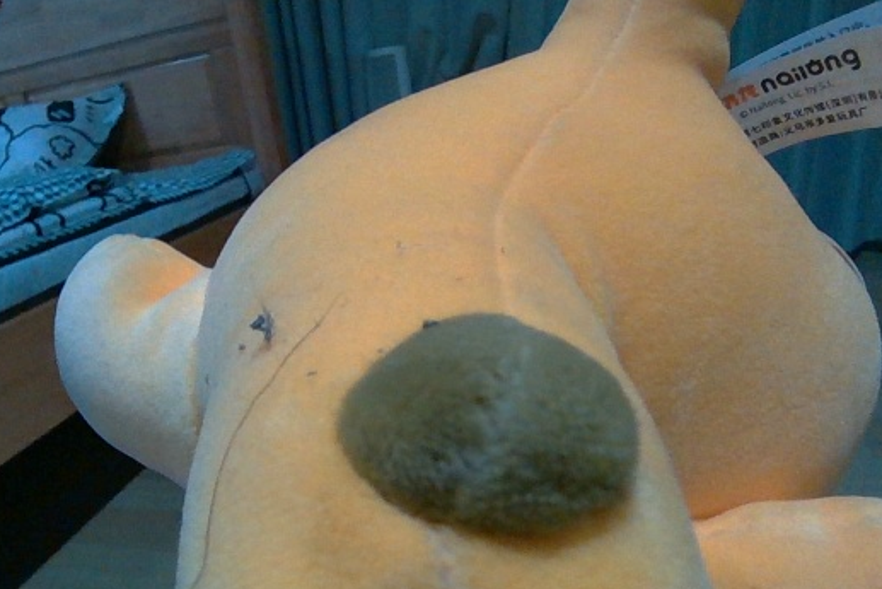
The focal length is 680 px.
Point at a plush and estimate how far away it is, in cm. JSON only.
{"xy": [522, 371], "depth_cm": 6.0}
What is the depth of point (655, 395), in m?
0.092
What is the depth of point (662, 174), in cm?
9.6
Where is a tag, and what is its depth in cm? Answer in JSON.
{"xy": [821, 82], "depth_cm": 13.3}
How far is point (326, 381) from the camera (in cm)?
6.6
